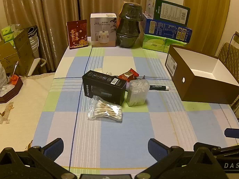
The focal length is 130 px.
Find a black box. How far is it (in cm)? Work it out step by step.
Pixel: (104, 89)
Endpoints: (100, 97), (106, 74)
Span in pixels = √((106 - 100)² + (97 - 74)²) = 24 px
Actual span ≈ 7.3 cm
Distance = focal length · actual span / span in pixels = 130 · 7.3 / 24 = 39.5 cm
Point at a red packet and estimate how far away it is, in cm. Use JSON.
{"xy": [128, 75], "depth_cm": 46.5}
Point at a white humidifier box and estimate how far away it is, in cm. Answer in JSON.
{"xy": [103, 32], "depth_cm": 58.5}
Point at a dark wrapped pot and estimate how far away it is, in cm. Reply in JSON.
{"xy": [129, 25], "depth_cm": 54.9}
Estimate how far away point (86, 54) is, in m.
0.60
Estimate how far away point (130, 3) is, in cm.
47.1
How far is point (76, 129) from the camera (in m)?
0.34
